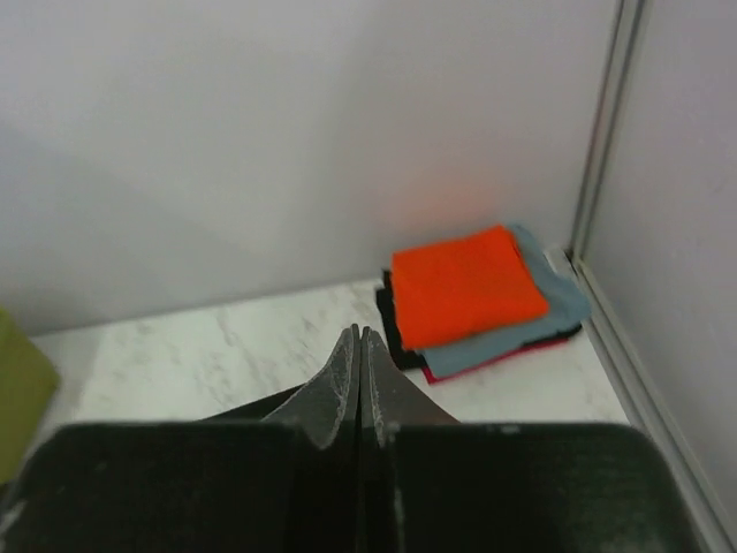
the surface at x=458, y=88 camera range	60.1cm
lens-to-surface at x=217, y=295 distance	86.2cm
closer one (the surface at x=623, y=195, the surface at x=264, y=45)	the surface at x=264, y=45
the surface at x=655, y=22 depth value	50.3cm
measured distance the surface at x=217, y=295 to the surface at x=403, y=92	51.1cm
